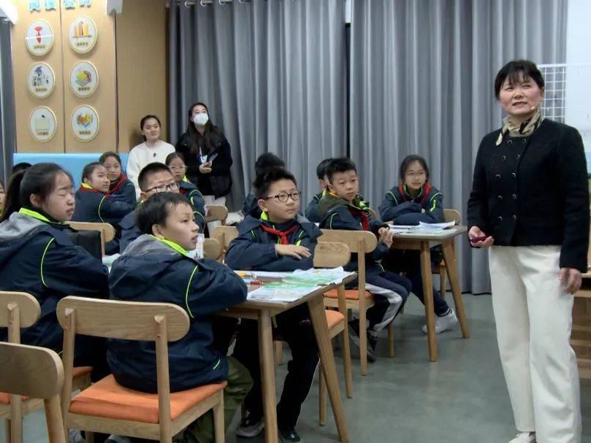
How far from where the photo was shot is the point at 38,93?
6338mm

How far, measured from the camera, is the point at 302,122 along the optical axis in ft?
19.7

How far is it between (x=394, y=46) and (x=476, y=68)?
2.27 feet

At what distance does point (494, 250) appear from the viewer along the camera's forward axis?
2.48 m

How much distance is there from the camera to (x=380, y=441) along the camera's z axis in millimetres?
2718

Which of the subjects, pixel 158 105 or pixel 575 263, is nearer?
pixel 575 263

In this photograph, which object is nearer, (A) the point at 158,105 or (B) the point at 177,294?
(B) the point at 177,294

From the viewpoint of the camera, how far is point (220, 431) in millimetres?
2151

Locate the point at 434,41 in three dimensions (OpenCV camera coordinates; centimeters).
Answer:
(111, -144, 550)

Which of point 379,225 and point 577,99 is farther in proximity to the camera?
point 577,99

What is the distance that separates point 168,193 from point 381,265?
212cm

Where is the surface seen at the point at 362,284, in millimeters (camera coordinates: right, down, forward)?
(336, 318, 3437)

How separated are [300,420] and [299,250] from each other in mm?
731

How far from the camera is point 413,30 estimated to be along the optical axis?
218 inches

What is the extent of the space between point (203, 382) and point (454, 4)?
4.30 m

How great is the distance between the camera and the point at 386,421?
9.59ft

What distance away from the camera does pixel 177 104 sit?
6546mm

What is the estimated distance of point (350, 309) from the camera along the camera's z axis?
11.7 ft

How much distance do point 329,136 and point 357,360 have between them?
2.62m

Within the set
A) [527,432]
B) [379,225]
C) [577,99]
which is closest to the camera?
[527,432]

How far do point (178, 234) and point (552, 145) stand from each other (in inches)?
50.5

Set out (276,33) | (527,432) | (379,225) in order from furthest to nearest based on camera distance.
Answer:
1. (276,33)
2. (379,225)
3. (527,432)

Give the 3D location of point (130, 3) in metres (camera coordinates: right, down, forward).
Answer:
(-1.46, -1.93, 6.08)
